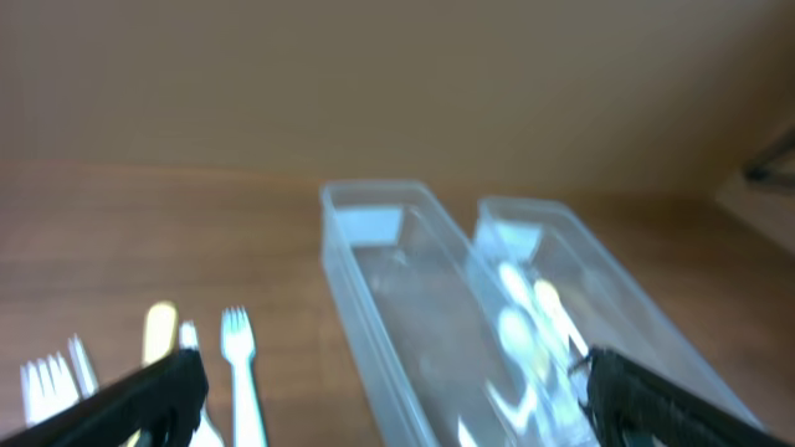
**Question:** Suppose a check flags an error unless the white plastic fork at (51,396) sits left of the gripper from the camera's view. Would the check pass?
**Answer:** Yes.

**Question:** Judging by the camera image, is 'the gripper is not to the right of the white plastic fork at (51,396)' false or true?
**Answer:** False.

